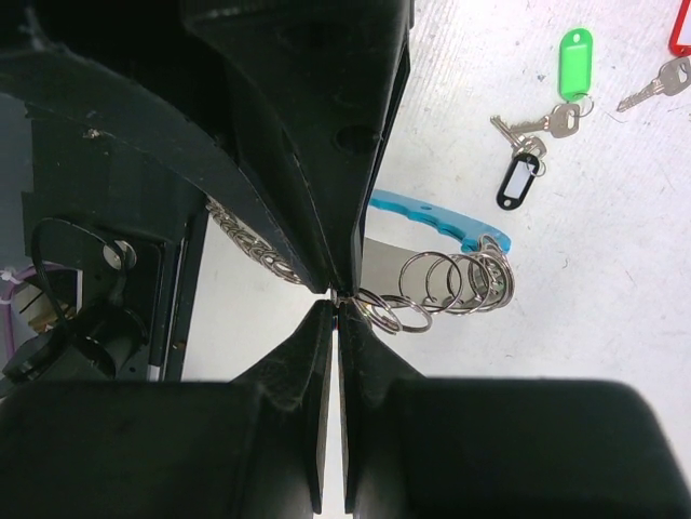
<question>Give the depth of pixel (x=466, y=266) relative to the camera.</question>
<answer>0.161 m</answer>
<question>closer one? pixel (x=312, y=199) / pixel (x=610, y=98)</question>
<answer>pixel (x=312, y=199)</answer>
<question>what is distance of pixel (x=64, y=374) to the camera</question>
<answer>0.289 m</answer>
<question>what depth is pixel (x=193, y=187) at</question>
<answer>0.363 m</answer>
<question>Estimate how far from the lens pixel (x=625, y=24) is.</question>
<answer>0.299 m</answer>
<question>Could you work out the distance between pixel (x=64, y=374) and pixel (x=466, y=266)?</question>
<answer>0.281 m</answer>
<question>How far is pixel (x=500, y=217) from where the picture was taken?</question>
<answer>0.363 m</answer>
